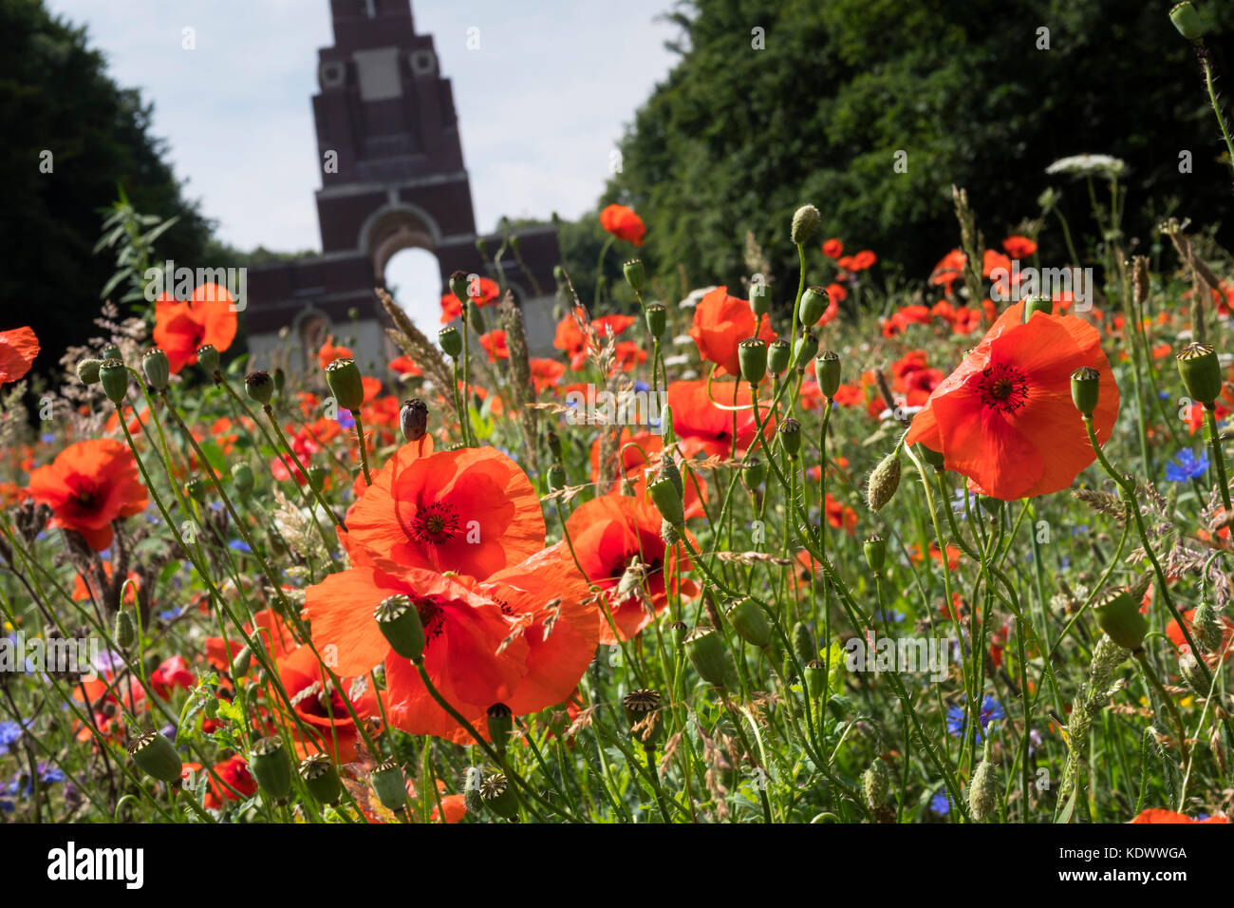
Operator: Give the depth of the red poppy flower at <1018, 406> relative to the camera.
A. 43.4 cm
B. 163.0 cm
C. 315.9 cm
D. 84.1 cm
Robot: A
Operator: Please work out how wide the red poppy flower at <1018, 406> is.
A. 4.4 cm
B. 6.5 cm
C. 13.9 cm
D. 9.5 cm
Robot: B
